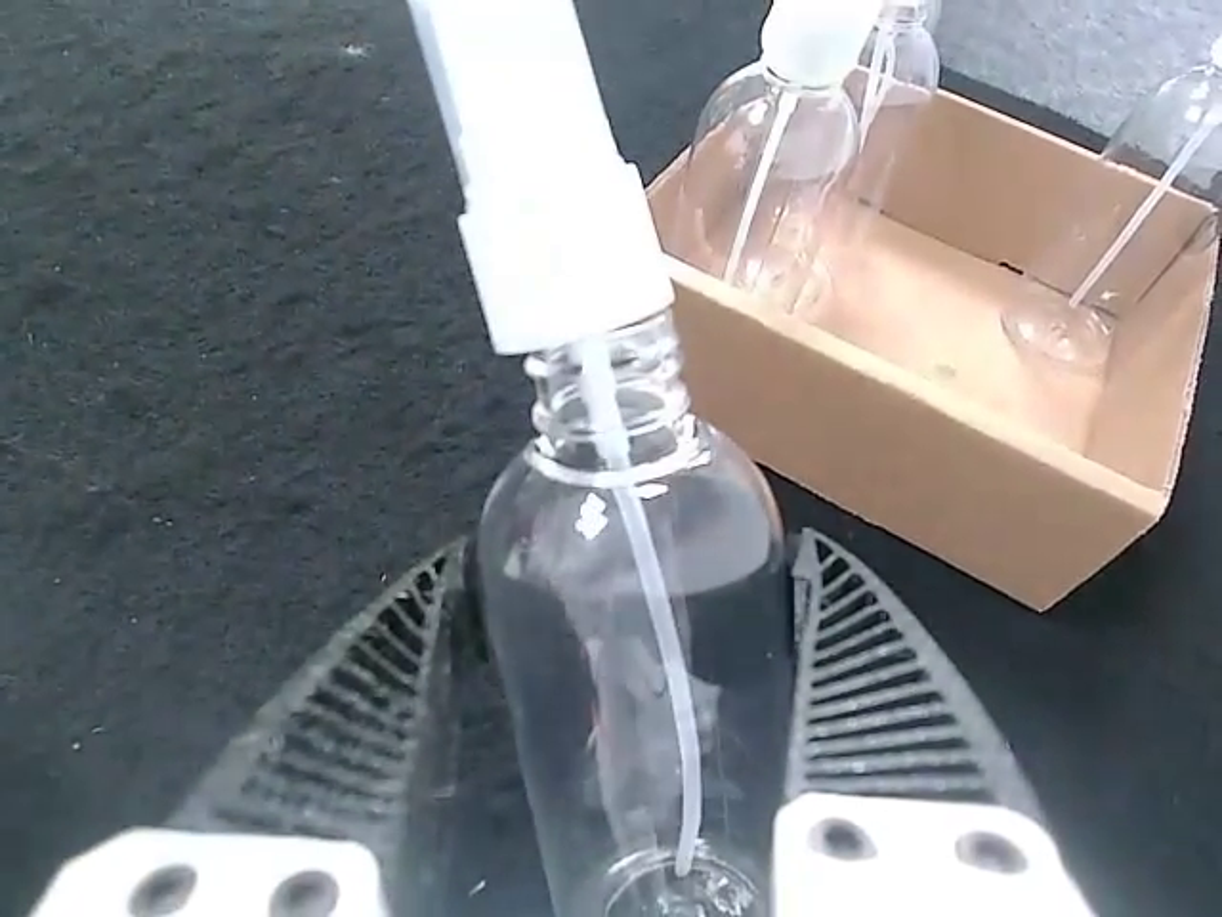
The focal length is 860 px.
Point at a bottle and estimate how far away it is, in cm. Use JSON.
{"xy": [778, 138], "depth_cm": 21.3}
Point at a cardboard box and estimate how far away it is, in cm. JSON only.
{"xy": [1020, 469], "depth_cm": 21.7}
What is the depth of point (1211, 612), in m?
0.24
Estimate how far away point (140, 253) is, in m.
0.28
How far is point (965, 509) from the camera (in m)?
0.23
